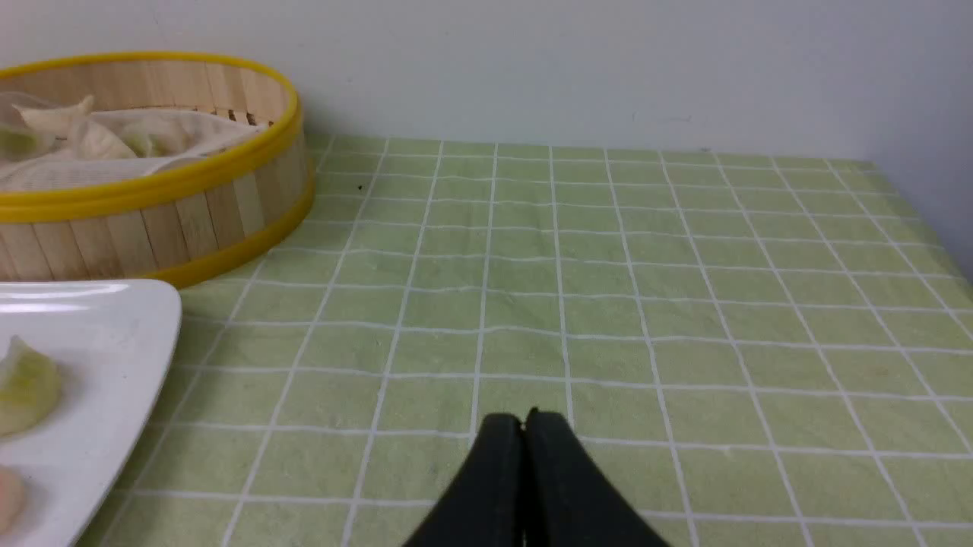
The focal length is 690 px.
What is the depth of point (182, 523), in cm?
28.1
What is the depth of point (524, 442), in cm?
10.2
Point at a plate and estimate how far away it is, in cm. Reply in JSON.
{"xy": [99, 324], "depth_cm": 36.8}
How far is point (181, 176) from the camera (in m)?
0.388
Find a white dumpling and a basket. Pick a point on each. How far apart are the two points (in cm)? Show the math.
White dumpling: at (49, 120), depth ≈ 51.2 cm
Basket: at (170, 226), depth ≈ 39.6 cm
Offset in the image plane ≈ 17.1 cm
Depth offset = 51.2 − 39.6 = 11.6 cm
Straight-line distance = √(offset in the image plane² + depth offset²) = √(17.1² + 11.6²) = 20.7 cm
